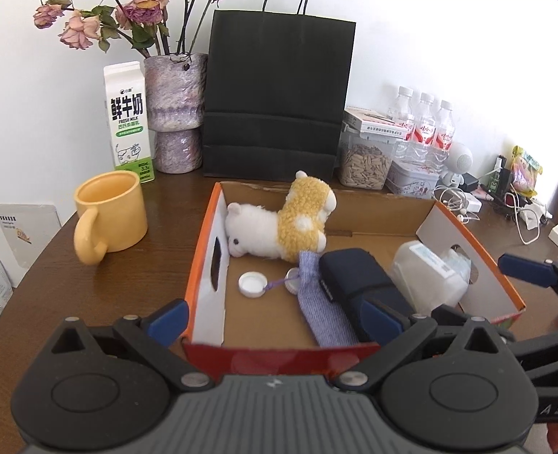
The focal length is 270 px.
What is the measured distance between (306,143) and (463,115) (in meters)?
0.467

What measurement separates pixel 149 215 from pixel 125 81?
0.242 metres

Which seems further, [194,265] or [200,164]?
[200,164]

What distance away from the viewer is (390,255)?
1.174 feet

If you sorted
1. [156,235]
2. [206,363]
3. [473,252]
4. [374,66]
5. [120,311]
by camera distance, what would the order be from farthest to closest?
1. [374,66]
2. [156,235]
3. [473,252]
4. [120,311]
5. [206,363]

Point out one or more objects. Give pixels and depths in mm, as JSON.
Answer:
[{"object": "yellow-and-white plush toy", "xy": [280, 224], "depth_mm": 299}, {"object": "yellow mug", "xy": [110, 213], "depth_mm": 277}, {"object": "orange-edged brown cardboard box", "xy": [385, 217], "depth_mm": 379}]

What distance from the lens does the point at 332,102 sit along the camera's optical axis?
0.443 meters

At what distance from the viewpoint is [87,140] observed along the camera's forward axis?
0.555 meters

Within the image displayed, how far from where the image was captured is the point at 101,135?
0.554 metres

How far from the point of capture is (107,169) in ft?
1.986

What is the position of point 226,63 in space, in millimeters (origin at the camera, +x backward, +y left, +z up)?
(-407, 91, 289)

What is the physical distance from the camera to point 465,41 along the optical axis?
1.439 ft

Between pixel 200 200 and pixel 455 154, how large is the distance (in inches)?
23.77

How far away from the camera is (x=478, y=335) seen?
7.1 cm

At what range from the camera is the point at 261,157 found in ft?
1.648

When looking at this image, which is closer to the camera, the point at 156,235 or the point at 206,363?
the point at 206,363

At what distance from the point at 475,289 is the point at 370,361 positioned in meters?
0.298

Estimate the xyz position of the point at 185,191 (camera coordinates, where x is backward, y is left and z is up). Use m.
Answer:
(-0.460, 0.167, 0.064)
